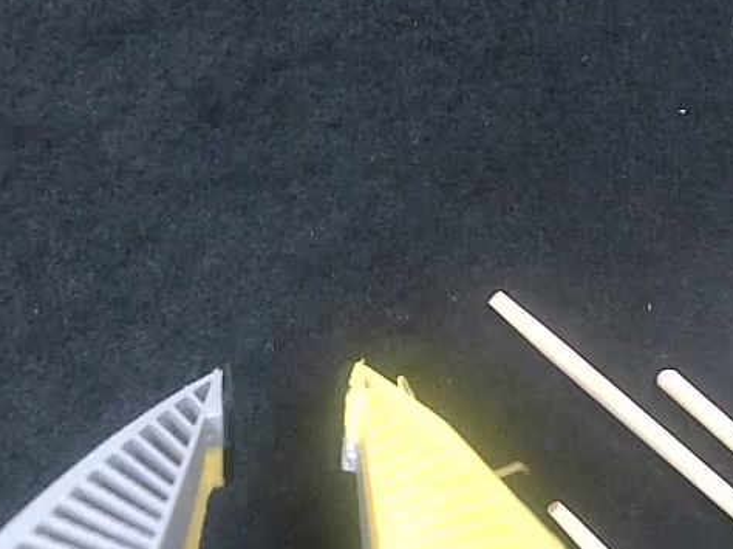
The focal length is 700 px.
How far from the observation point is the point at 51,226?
6.28 inches

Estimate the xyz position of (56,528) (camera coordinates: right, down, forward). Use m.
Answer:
(-0.040, 0.033, 0.088)

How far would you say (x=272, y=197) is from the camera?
6.87 inches

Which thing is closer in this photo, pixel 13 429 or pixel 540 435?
pixel 13 429

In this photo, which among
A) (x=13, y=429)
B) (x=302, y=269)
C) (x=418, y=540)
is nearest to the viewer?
(x=418, y=540)

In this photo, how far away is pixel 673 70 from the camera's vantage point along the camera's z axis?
0.699ft

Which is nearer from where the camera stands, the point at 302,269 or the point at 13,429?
the point at 13,429

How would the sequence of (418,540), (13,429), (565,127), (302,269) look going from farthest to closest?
(565,127)
(302,269)
(13,429)
(418,540)

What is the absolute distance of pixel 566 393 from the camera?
0.179m

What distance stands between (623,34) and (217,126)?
0.121m

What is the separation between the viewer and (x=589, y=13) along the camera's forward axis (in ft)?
0.693

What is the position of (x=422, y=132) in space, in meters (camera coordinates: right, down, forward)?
(0.015, -0.038, 0.189)

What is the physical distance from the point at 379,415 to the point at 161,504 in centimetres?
3.9

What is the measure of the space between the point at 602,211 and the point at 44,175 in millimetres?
143

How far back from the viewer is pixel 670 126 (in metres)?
0.208

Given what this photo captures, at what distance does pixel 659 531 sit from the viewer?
0.176 m

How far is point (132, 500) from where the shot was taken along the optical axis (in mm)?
97

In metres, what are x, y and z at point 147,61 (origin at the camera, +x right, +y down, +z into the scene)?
(-0.055, -0.054, 0.176)

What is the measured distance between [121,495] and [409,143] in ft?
0.395

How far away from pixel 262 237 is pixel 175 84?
0.045 metres

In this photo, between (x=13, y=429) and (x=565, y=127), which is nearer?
(x=13, y=429)

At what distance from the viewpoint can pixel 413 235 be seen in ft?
0.593

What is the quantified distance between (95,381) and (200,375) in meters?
0.023
